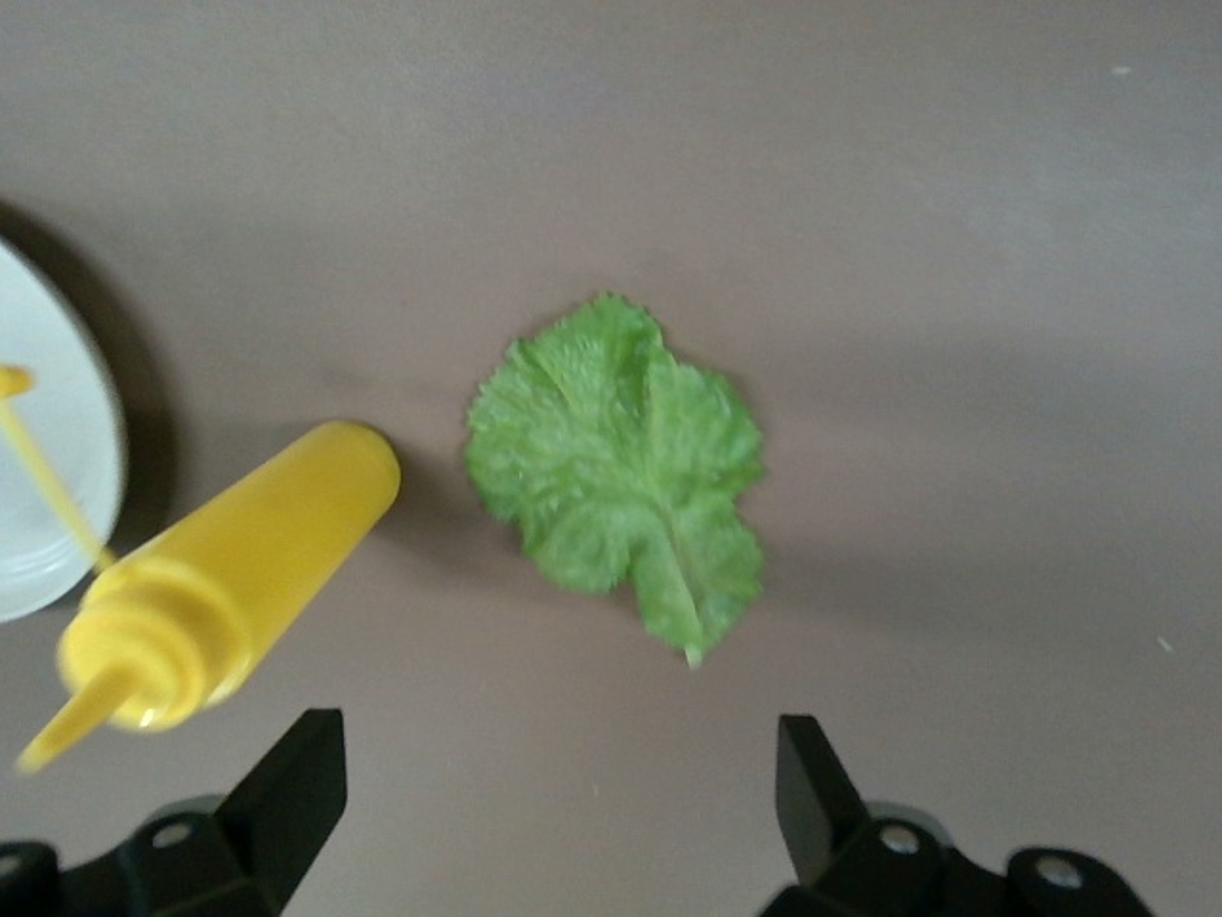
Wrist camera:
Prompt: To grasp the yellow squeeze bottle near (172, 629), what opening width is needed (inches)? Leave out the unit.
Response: 1.9

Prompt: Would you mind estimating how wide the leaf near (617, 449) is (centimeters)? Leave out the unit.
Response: 14.8

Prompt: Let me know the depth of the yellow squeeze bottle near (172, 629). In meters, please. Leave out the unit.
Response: 0.186

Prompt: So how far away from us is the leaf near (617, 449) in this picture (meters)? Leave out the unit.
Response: 0.308

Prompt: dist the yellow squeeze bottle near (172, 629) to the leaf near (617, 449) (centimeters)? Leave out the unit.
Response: 17.3

